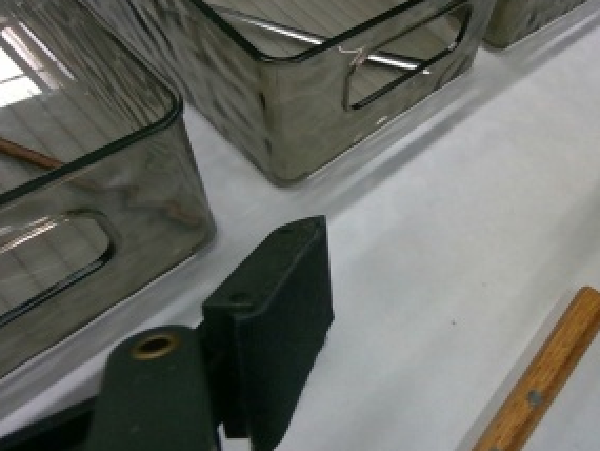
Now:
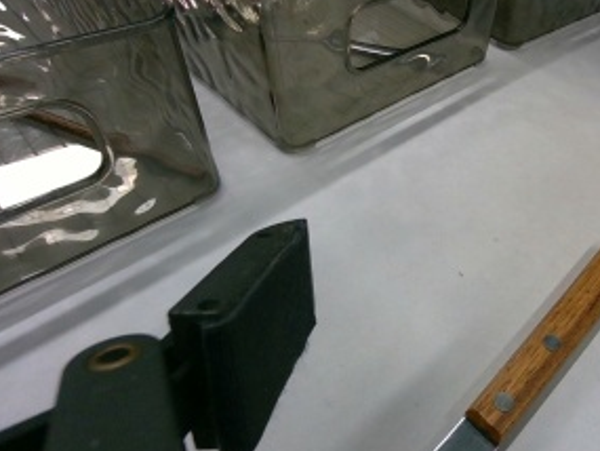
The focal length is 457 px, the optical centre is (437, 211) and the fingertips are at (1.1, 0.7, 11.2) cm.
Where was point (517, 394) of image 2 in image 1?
[506, 449]
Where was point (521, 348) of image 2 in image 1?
[507, 403]
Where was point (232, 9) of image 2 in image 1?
[230, 63]
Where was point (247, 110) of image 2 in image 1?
[235, 138]
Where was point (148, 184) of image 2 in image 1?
[150, 239]
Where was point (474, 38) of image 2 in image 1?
[465, 50]
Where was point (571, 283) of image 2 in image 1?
[549, 333]
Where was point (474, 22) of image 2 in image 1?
[467, 39]
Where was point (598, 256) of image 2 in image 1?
[574, 306]
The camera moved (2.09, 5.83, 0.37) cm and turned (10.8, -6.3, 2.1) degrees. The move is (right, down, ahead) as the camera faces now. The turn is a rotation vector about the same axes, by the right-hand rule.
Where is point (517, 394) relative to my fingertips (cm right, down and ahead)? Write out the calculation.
Same point in image 1: (506, 449)
Lens distortion: small
Corrected for the turn = (506, 449) rotated by (-10.8, 6.3, -2.1) degrees = (583, 576)
Shift in y = 576 − 394 = 182 px
Pixels from centre = 576 − 211 = 365 px
Depth = (focal length × move down − pixels from centre × move ahead) ÷ shift = (457 × 5.83 − 365 × 0.37) ÷ 182 = (2664.31 − 135.05) ÷ 182 = 2529.26 ÷ 182 = 13.9 cm
Right of the camera = (x − centre x) × depth ÷ focal length = (517 − 437) × 13.9 ÷ 457 = 2.4 cm
Down from the camera = (y − centre y) × depth ÷ focal length = (394 − 211) × 13.9 ÷ 457 = 5.6 cm
From the fingertips = (right, down, depth) − fingertips = (2.4, 5.6, 13.9) − (1.1, 0.7, 11.2) = (1.3, 4.9, 2.7) cm
Would the fingertips close on that exact spot? no
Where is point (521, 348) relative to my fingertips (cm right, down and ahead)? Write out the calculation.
Same point in image 1: (507, 403)
Lens distortion: small
Corrected for the turn = (507, 403) rotated by (-10.8, 6.3, -2.1) degrees = (580, 517)
Shift in y = 517 − 348 = 169 px
Pixels from centre = 517 − 211 = 306 px
Depth = (focal length × move down − pixels from centre × move ahead) ÷ shift = (457 × 5.83 − 306 × 0.37) ÷ 169 = (2664.31 − 113.22) ÷ 169 = 2551.09 ÷ 169 = 15.1 cm
Right of the camera = (x − centre x) × depth ÷ focal length = (521 − 437) × 15.1 ÷ 457 = 2.8 cm
Down from the camera = (y − centre y) × depth ÷ focal length = (348 − 211) × 15.1 ÷ 457 = 4.5 cm
From the fingertips = (right, down, depth) − fingertips = (2.8, 4.5, 15.1) − (1.1, 0.7, 11.2) = (1.7, 3.8, 3.9) cm
Would the fingertips close on that exact spot? no
